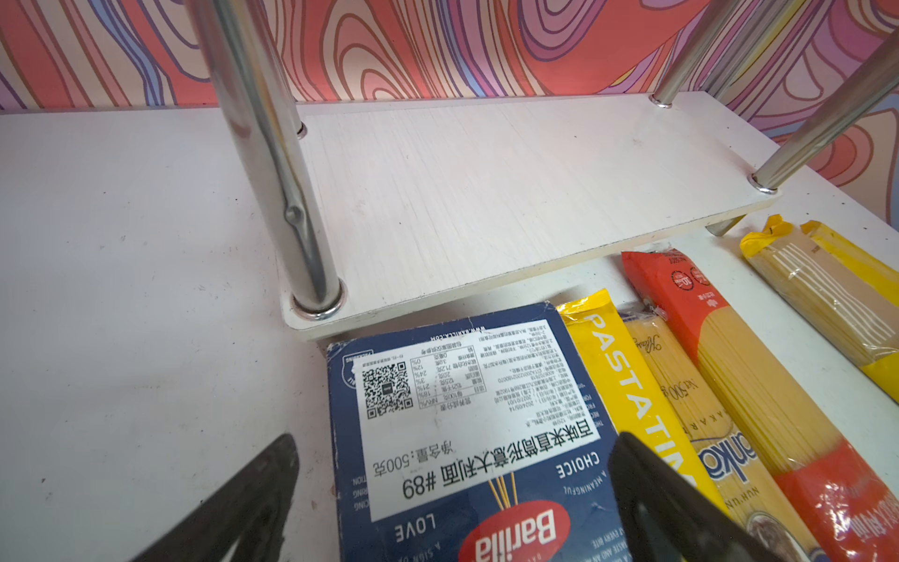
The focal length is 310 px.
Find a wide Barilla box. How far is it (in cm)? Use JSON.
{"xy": [472, 428], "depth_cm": 15.2}
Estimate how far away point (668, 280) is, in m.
0.297
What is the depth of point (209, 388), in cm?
21.2
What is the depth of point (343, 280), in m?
0.198
